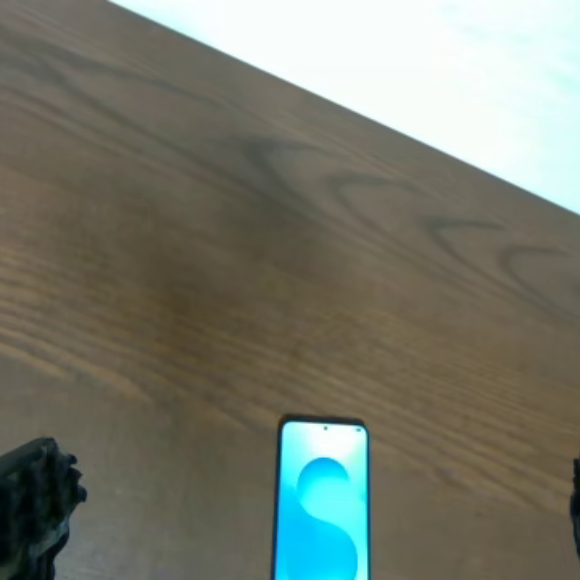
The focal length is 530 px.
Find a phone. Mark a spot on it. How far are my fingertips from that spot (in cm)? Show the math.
Where the fingertips would meet: at (324, 476), depth: about 9.5 cm
Phone: at (319, 550), depth: about 38.3 cm
Forward = object depth - fingertip depth = 38.3 - 9.5 = 28.8 cm
Right of the fingertips: about -0.7 cm
Down from the fingertips: about 15.7 cm
Distance = sqrt(forward^2 + right^2 + down^2) = sqrt(28.8^2 + (-0.7)^2 + 15.7^2) = 32.8 cm
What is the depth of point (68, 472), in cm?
9.5
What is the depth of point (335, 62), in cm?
51.1
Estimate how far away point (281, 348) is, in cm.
43.9
